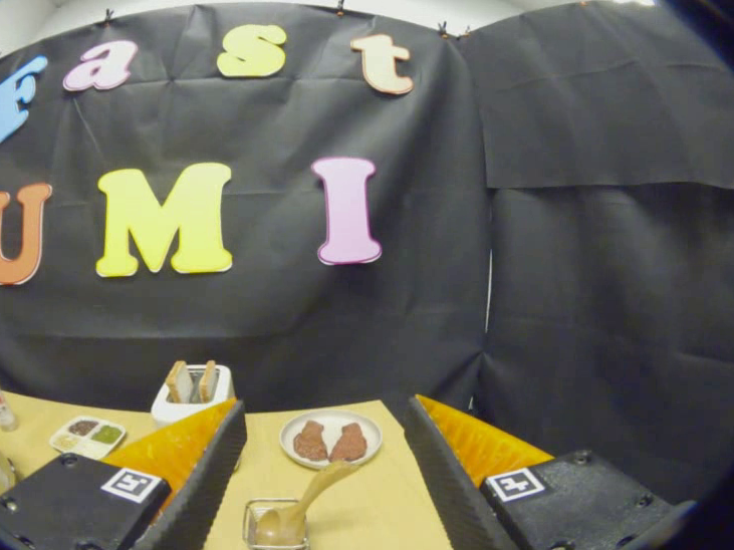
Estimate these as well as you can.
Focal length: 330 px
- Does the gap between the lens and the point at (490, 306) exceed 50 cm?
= yes
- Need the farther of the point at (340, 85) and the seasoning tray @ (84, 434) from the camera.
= point at (340, 85)
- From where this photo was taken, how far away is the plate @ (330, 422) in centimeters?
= 60.9
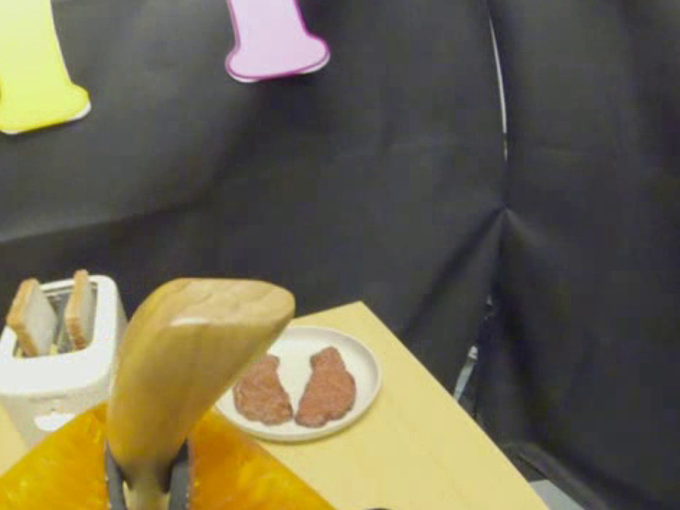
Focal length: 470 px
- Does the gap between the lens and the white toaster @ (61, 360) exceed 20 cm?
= yes
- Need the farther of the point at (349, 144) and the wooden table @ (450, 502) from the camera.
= point at (349, 144)
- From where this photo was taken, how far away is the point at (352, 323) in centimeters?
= 66.2
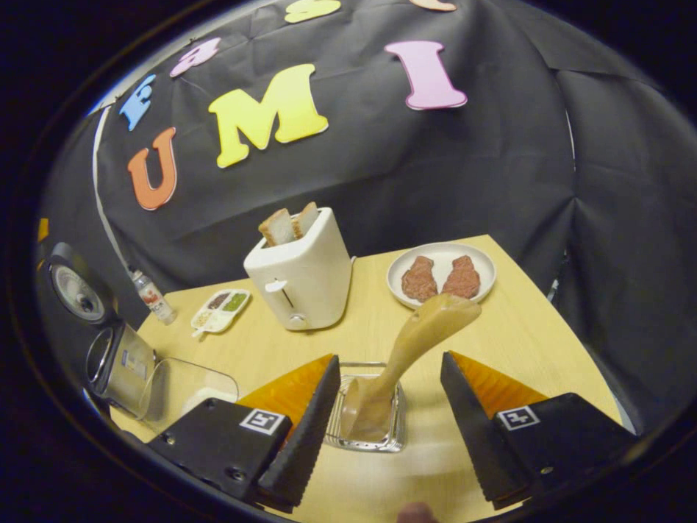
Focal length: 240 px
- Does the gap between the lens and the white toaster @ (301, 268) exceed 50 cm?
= no
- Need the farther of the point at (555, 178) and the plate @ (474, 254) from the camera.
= point at (555, 178)
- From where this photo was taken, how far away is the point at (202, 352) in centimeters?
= 39.4
